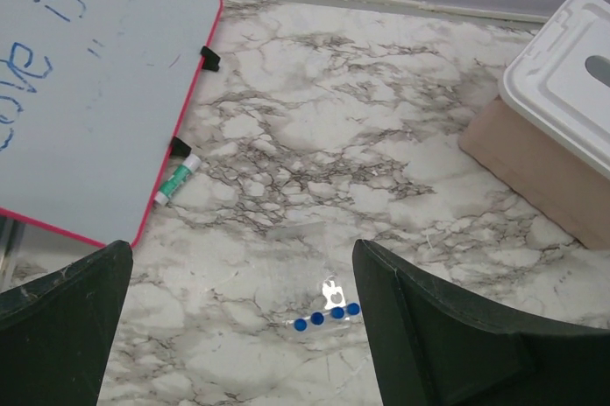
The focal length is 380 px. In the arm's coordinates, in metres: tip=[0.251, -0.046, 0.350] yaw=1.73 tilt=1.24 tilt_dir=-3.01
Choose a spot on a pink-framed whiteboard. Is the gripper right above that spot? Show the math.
Pink-framed whiteboard: at (20, 101)
Spot straight below the gripper: (234, 314)
Gap right in the image ≈ -0.217 m
Gap up in the image ≈ 0.192 m
Image right, in the arm's axes = (cos(yaw), sin(yaw)) = (cos(1.73), sin(1.73)) = (-0.159, 0.987)
Image up, in the arm's axes = (-sin(yaw), cos(yaw)) = (-0.987, -0.159)
Move = gap right × image right + gap up × image up = -0.217 × (-0.159, 0.987) + 0.192 × (-0.987, -0.159) = (-0.155, -0.245) m
Target = tip + move = (0.251, -0.046) + (-0.155, -0.245) = (0.096, -0.291) m
Distance to move = √((-0.155)² + (-0.245)²) = 0.290 m
Lined up (within 0.02 m)? 0.290 ≥ 0.02, so no
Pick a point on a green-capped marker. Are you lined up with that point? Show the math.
Green-capped marker: at (178, 181)
Spot straight below the gripper: (234, 314)
Gap right in the image ≈ -0.077 m
Gap up in the image ≈ 0.166 m
Image right, in the arm's axes = (cos(yaw), sin(yaw)) = (cos(1.73), sin(1.73)) = (-0.159, 0.987)
Image up, in the arm's axes = (-sin(yaw), cos(yaw)) = (-0.987, -0.159)
Move = gap right × image right + gap up × image up = -0.077 × (-0.159, 0.987) + 0.166 × (-0.987, -0.159) = (-0.152, -0.102) m
Target = tip + move = (0.251, -0.046) + (-0.152, -0.102) = (0.099, -0.148) m
Distance to move = √((-0.152)² + (-0.102)²) = 0.183 m
Lined up (within 0.02 m)? 0.183 ≥ 0.02, so no
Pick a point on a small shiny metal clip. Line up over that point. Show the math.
Small shiny metal clip: at (333, 292)
Spot straight below the gripper: (234, 314)
Gap right in the image ≈ 0.125 m
Gap up in the image ≈ 0.027 m
Image right, in the arm's axes = (cos(yaw), sin(yaw)) = (cos(1.73), sin(1.73)) = (-0.159, 0.987)
Image up, in the arm's axes = (-sin(yaw), cos(yaw)) = (-0.987, -0.159)
Move = gap right × image right + gap up × image up = 0.125 × (-0.159, 0.987) + 0.027 × (-0.987, -0.159) = (-0.047, 0.119) m
Target = tip + move = (0.251, -0.046) + (-0.047, 0.119) = (0.204, 0.073) m
Distance to move = √((-0.047)² + 0.119²) = 0.128 m
Lined up before moving (within 0.02 m)? 0.128 ≥ 0.02, so no
